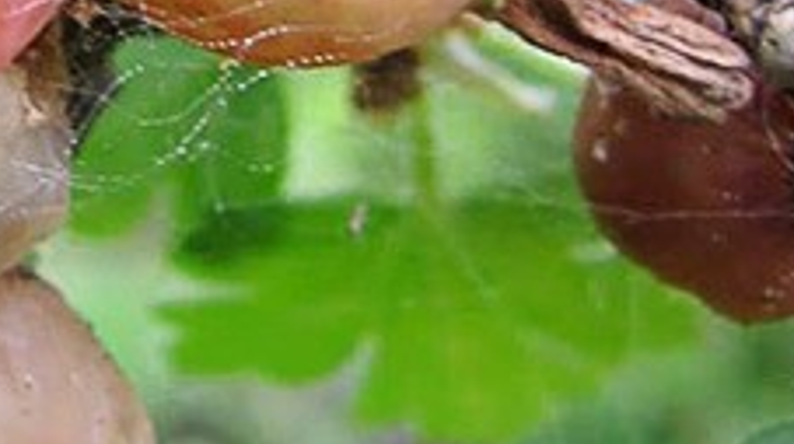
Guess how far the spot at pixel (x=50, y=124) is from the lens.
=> Its depth is about 14.4 cm.
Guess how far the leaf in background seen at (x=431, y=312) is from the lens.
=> Its depth is about 19.8 cm.
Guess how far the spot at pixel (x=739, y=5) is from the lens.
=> Its depth is about 14.3 cm.
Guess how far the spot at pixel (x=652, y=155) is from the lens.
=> Its depth is about 15.5 cm.
